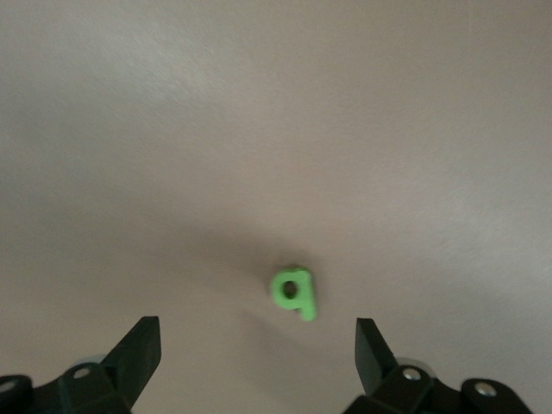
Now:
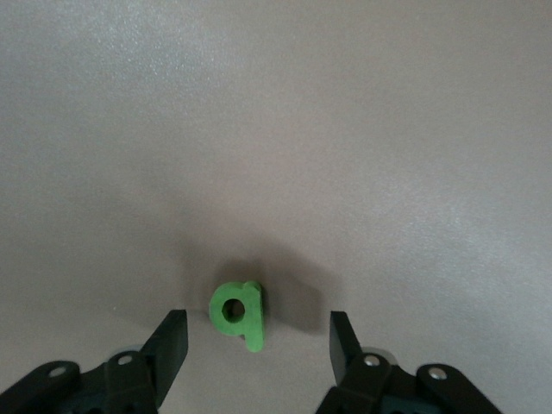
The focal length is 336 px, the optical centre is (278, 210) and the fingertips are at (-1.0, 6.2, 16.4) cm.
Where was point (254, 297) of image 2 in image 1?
[305, 278]
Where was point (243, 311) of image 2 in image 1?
[297, 289]
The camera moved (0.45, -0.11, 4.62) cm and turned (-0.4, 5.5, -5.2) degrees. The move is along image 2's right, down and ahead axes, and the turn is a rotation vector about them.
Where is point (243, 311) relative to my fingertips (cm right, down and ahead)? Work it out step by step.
Match in image 1: (297, 289)
Lens distortion: small
With the camera's turn undone = (297, 289) rotated by (0.4, -5.5, 5.2) degrees = (258, 286)
Shift in y = 286 - 311 = -25 px
Pixels from centre = 286 - 210 = 76 px
Depth = (focal length × move down - pixels from centre × move ahead) / shift = (336 × (-0.11) - 76 × 4.62) / (-25) = (-36.96 - 351.12) / (-25) = -388.08 / (-25) = 15.5 cm
Right of the camera = (x - centre x) × depth / focal length = (243 - 278) × 15.5 / 336 = -1.6 cm
Down from the camera = (y - centre y) × depth / focal length = (311 - 210) × 15.5 / 336 = 4.7 cm
From the fingertips = (right, down, depth) - fingertips = (-1.6, 4.7, 15.5) - (-1.0, 6.2, 16.4) = (-0.6, -1.5, -0.9) cm
Is that point where the fingertips would close? maybe
